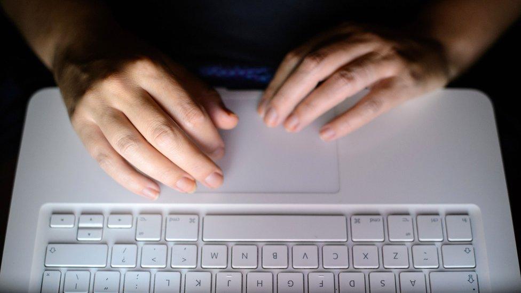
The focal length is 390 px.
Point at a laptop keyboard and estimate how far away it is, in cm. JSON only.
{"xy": [258, 251], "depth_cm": 24.5}
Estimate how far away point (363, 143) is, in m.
0.266
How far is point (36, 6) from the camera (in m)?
0.288
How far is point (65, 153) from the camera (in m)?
0.264
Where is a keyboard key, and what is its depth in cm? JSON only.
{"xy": [274, 228], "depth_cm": 24.8}
